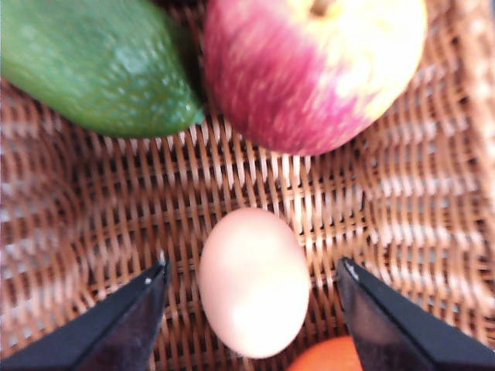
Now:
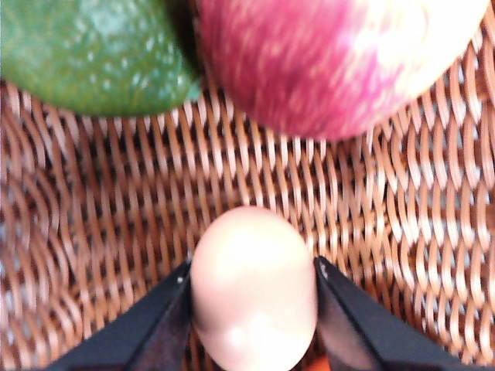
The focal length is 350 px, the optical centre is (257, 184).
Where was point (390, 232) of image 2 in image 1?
[368, 235]
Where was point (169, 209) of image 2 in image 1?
[176, 215]
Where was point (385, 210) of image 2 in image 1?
[363, 216]
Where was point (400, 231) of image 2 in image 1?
[375, 234]
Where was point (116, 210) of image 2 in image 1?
[131, 217]
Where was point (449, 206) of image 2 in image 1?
[414, 211]
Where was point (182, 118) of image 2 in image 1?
[188, 138]
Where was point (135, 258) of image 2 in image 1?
[146, 259]
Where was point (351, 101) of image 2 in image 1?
[320, 123]
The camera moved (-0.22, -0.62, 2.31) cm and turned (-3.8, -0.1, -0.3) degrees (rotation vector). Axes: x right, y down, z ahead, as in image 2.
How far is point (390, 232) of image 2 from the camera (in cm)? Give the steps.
Match in image 1: (368, 235)
Lens distortion: small
With the camera's turn undone = (368, 235) rotated by (3.8, 0.1, 0.3) degrees = (368, 212)
Parallax in x = 368 - 390 = -22 px
Pixels from centre = 368 - 257 = 111 px
Depth = (focal length · move right - pixels from centre · move ahead) / parallax = (350 · (-0.22) - 111 · 2.31) / (-22) = (-77 - 256.41) / (-22) = -333.41 / (-22) = 15.2 cm
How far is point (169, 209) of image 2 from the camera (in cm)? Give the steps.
Match in image 1: (176, 215)
Lens distortion: small
With the camera's turn undone = (176, 215) rotated by (3.8, 0.1, 0.3) degrees = (177, 191)
Parallax in y = 191 - 209 = -18 px
Pixels from centre = 191 - 184 = 7 px
Depth = (focal length · move down - pixels from centre · move ahead) / parallax = (350 · (-0.62) - 7 · 2.31) / (-18) = (-217 - 16.17) / (-18) = -233.17 / (-18) = 13.0 cm
